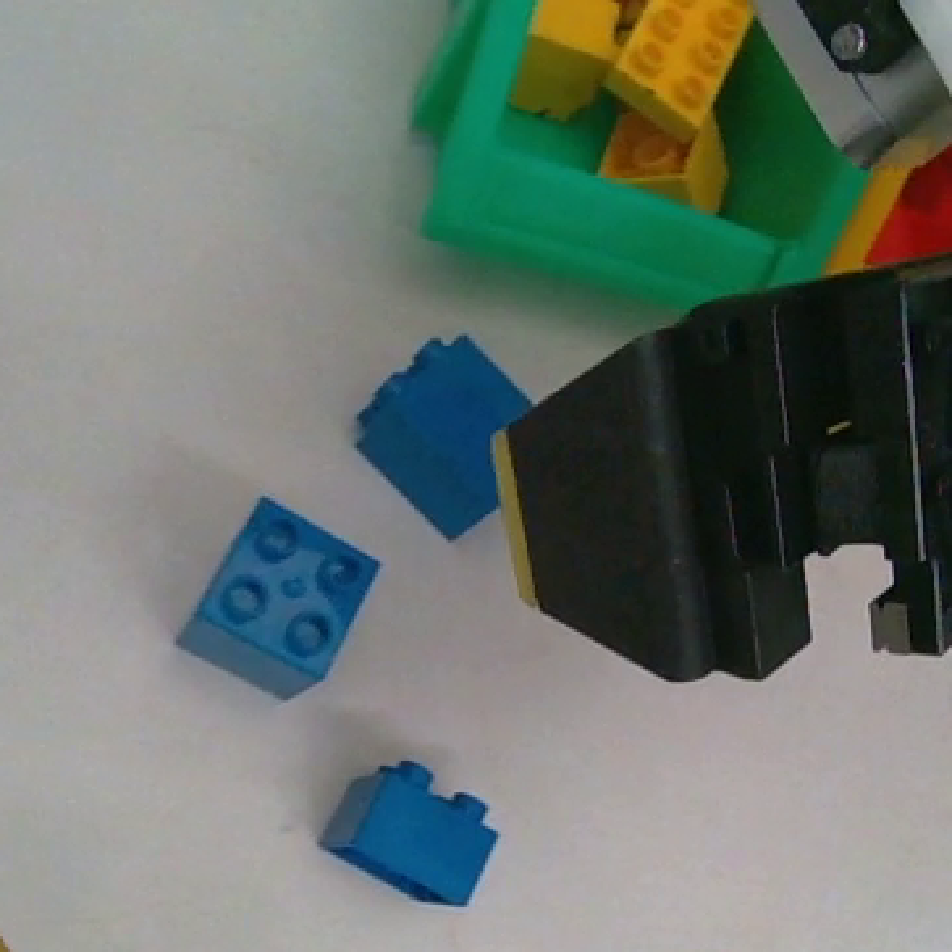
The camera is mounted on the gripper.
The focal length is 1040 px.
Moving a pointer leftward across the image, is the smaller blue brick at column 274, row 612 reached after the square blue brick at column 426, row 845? yes
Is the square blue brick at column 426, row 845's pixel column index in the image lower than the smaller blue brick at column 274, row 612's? no
